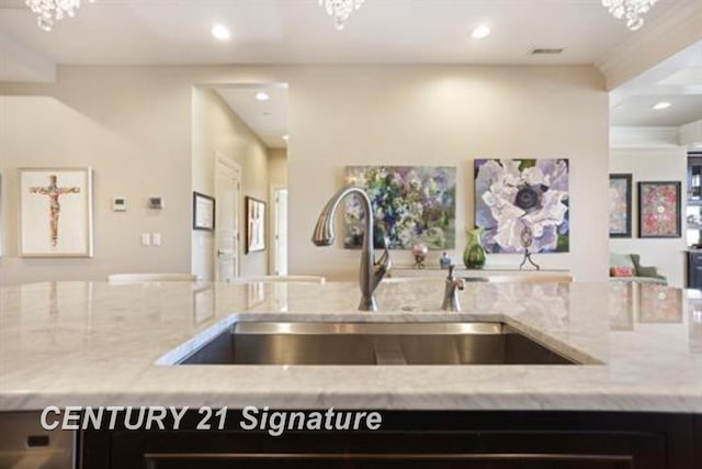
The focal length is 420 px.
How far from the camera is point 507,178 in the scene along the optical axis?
419 cm

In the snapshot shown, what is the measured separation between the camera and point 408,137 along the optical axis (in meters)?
4.23

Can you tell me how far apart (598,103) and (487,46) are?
1.35 metres

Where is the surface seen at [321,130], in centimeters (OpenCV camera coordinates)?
(-29, -105, 422)

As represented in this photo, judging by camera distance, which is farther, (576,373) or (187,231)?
(187,231)

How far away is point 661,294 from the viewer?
1.54 m

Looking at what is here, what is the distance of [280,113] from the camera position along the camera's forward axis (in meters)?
5.88

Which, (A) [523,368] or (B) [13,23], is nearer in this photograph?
(A) [523,368]

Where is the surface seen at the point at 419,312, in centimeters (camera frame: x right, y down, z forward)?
(20, 23, 122)

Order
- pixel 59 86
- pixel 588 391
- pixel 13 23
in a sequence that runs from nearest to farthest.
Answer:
pixel 588 391
pixel 13 23
pixel 59 86

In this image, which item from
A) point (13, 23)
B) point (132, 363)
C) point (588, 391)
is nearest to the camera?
point (588, 391)

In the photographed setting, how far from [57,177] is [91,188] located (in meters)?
0.34

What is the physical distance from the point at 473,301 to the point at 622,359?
2.24ft

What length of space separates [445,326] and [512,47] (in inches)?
137

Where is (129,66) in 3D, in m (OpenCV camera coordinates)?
(-2.19, -1.66, 4.16)

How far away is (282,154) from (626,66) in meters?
5.87

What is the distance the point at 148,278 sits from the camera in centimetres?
280

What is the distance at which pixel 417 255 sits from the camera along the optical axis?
4039mm

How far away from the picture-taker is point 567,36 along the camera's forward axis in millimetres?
3602

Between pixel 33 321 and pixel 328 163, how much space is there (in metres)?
3.37

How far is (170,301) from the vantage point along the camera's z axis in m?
1.37

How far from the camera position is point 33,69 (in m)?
3.89

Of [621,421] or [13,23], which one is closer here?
[621,421]
